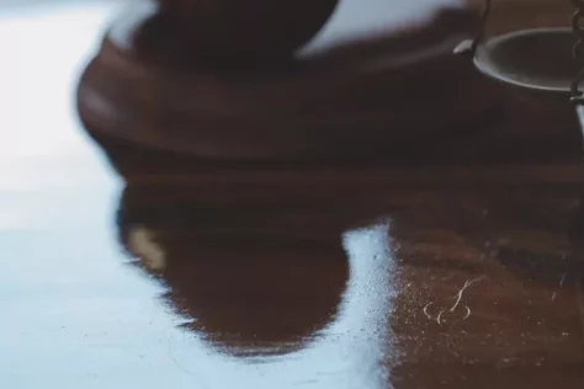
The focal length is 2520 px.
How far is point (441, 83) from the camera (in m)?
0.643
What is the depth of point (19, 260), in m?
0.560
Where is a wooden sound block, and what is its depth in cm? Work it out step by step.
Location: (306, 92)
Edge pixels: (79, 105), (498, 89)
Size in the image = √((498 - 79)² + (105 - 89)²) = 419 px
Actual size ≈ 10.5 cm
Distance = focal length · actual size / size in the image = 2520 · 10.5 / 419 = 63.2 cm
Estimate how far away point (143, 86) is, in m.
0.628
